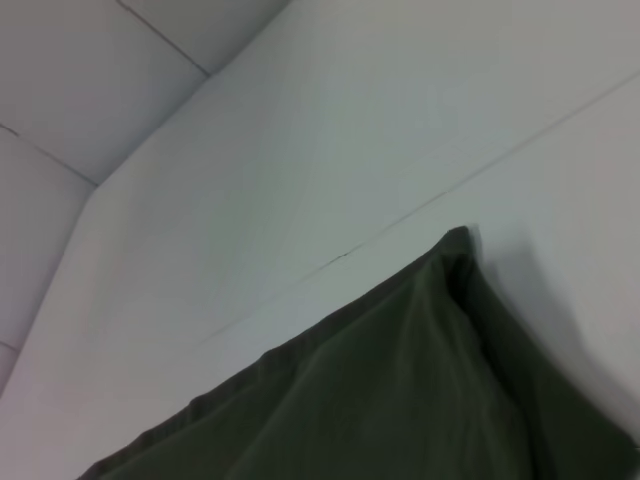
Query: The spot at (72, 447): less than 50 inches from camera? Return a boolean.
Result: True
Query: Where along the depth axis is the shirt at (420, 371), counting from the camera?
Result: 12.3 inches
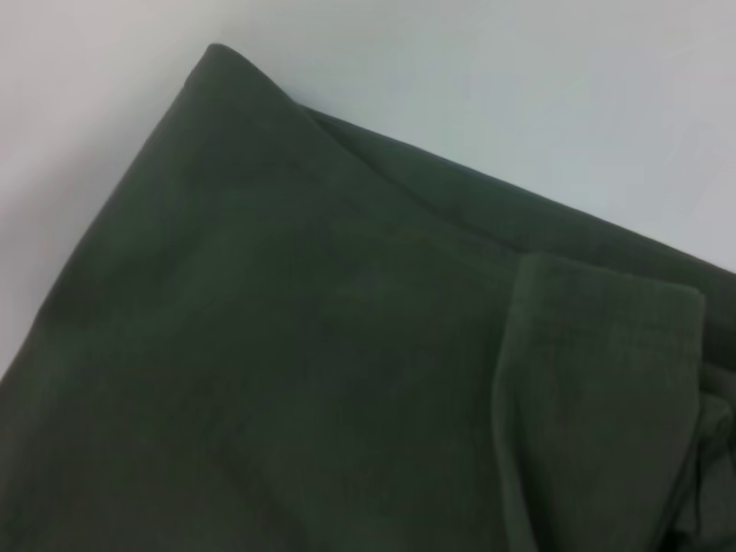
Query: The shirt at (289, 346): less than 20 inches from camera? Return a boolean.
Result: True
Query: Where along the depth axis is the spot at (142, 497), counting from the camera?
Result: 9.4 inches
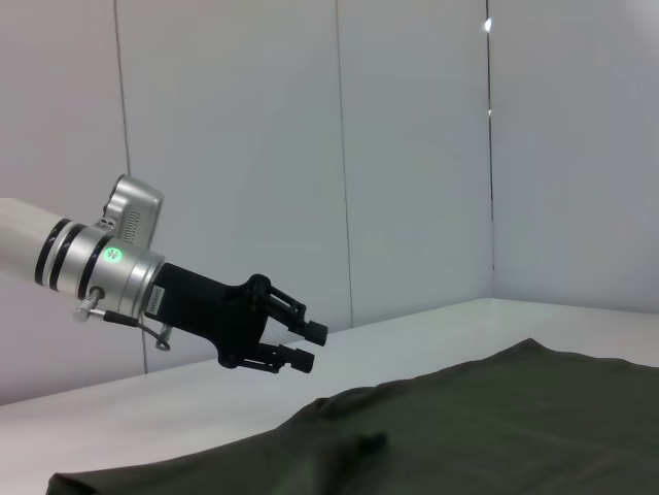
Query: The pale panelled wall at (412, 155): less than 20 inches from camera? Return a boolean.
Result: False
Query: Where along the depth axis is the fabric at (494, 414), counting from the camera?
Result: 24.6 inches
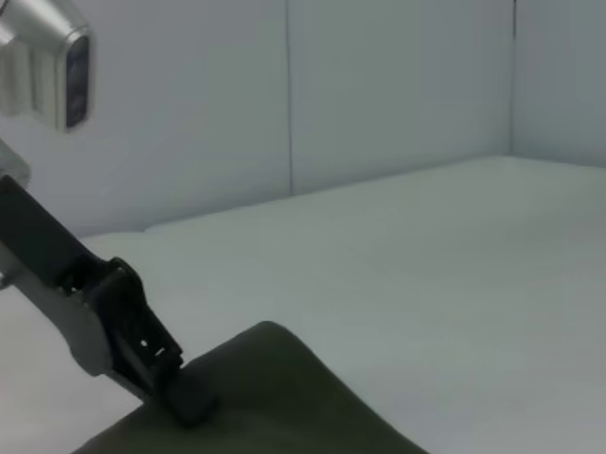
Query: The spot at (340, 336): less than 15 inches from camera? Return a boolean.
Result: False
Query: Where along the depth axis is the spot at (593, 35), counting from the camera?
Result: 50.6 inches
